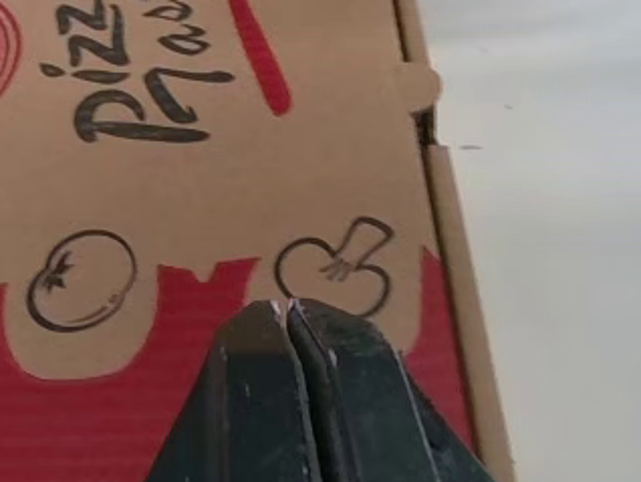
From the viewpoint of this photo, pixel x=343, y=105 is 16.1 centimeters away.
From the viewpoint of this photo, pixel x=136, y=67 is 17.3 centimeters away.
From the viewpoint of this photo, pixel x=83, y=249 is 14.1 centimeters away.
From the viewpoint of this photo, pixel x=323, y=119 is 15.9 centimeters away.
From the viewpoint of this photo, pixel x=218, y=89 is 16.6 centimeters away.
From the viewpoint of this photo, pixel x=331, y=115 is 16.0 centimeters away.
